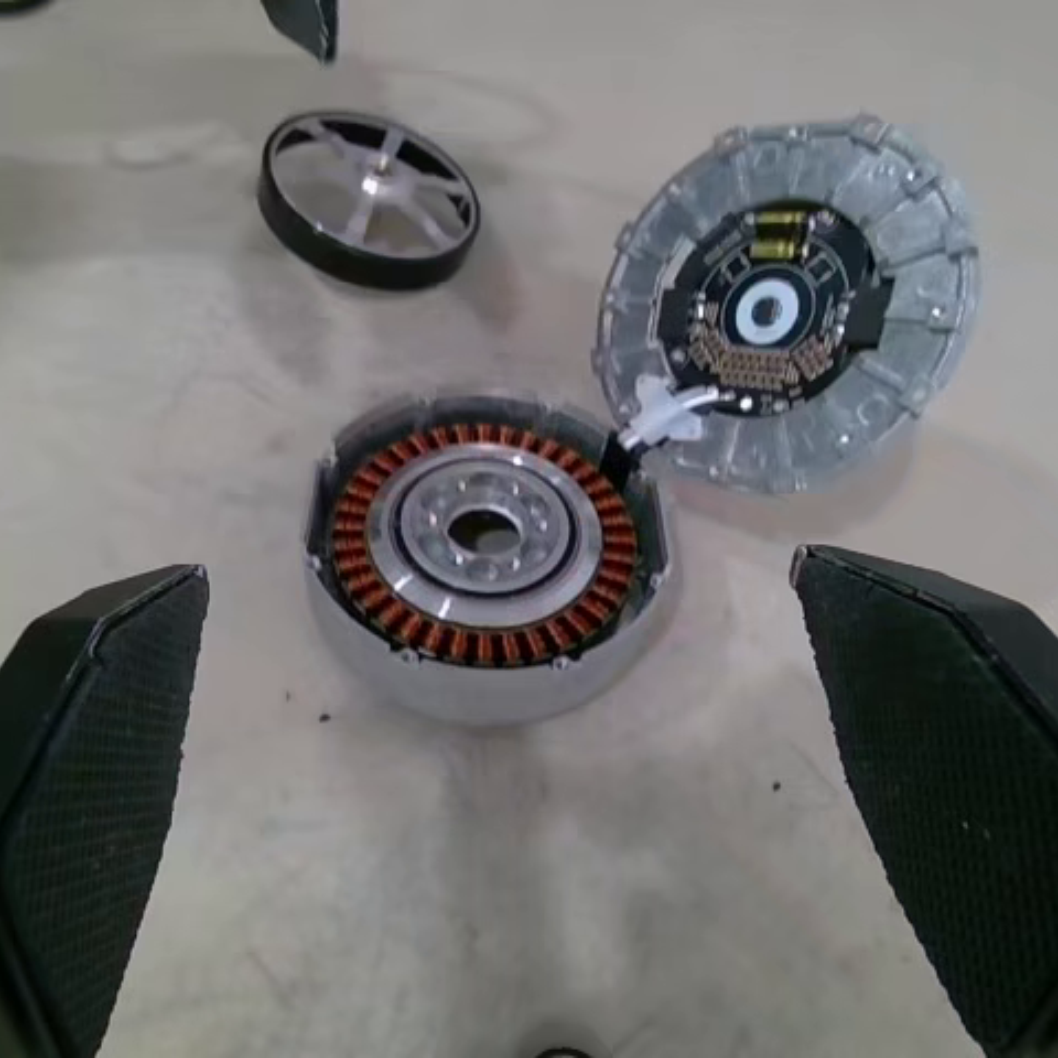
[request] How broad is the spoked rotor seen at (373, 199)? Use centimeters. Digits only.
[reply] 8.1
